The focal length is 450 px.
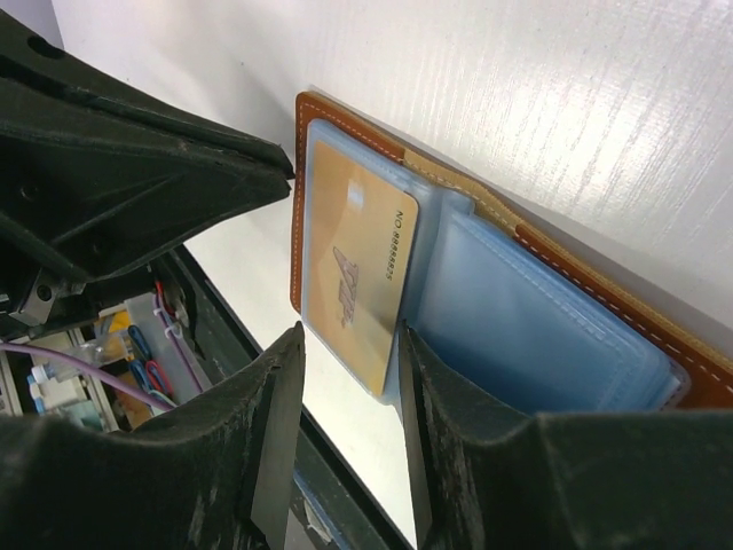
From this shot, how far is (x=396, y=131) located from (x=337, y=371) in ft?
0.423

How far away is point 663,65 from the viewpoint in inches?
3.07

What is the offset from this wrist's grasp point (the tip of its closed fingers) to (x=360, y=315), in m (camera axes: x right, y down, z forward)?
(0.003, -0.005, 0.019)

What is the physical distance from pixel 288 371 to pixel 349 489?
0.627 feet

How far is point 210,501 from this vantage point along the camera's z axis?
61 millimetres

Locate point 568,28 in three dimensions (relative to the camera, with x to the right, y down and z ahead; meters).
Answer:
(0.040, -0.050, 0.088)

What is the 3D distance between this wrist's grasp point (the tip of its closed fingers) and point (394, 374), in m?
0.025

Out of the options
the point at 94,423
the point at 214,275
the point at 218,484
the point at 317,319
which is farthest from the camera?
the point at 94,423

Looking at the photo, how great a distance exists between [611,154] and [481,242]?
0.109 feet

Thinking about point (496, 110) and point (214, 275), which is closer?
point (496, 110)

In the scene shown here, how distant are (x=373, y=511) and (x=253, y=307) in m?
0.143

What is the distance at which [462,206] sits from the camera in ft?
0.379

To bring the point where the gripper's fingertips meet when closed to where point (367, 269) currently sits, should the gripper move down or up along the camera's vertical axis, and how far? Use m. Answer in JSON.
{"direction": "up", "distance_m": 0.022}

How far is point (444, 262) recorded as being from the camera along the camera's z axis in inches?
4.89

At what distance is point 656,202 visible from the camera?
8.6 centimetres

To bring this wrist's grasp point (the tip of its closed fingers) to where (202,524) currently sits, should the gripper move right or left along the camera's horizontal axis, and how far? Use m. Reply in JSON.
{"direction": "left", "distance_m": 0.018}

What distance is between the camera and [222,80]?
21.6 cm

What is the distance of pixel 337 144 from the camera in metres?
0.147

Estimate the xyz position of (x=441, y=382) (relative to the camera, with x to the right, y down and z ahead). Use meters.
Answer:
(0.015, 0.022, 0.095)

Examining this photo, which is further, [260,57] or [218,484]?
[260,57]

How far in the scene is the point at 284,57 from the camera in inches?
6.66

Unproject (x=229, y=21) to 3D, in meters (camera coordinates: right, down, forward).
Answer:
(-0.061, -0.111, 0.192)

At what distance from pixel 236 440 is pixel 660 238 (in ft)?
0.285

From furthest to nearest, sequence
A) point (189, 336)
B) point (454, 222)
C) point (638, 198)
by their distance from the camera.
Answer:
1. point (189, 336)
2. point (454, 222)
3. point (638, 198)

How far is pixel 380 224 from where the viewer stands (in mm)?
141

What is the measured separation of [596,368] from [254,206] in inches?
4.91

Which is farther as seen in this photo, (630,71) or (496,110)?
(496,110)
